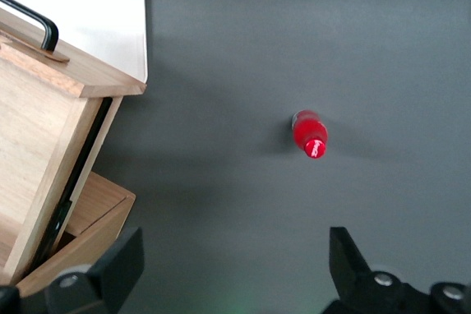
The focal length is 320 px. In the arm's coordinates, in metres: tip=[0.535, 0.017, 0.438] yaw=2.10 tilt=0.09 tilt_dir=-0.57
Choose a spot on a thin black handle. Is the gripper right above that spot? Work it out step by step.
Thin black handle: pixel (50, 39)
Going straight down, the gripper lands at: (267, 111)
Gap right in the picture ≈ -0.224 m
Gap up in the picture ≈ 0.117 m
Picture right, in the arm's axes = (cos(yaw), sin(yaw)) = (cos(2.10), sin(2.10)) = (-0.505, 0.863)
Picture up, in the arm's axes = (-sin(yaw), cos(yaw)) = (-0.863, -0.505)
Move = gap right * picture right + gap up * picture up = -0.224 * (-0.505, 0.863) + 0.117 * (-0.863, -0.505) = (0.012, -0.252) m
New position = tip + move = (0.535, 0.017) + (0.012, -0.252) = (0.547, -0.235) m
Distance to move = sqrt(0.012^2 + (-0.252)^2) = 0.252 m
Lined up (within 0.02 m)? 0.252 >= 0.02, so no
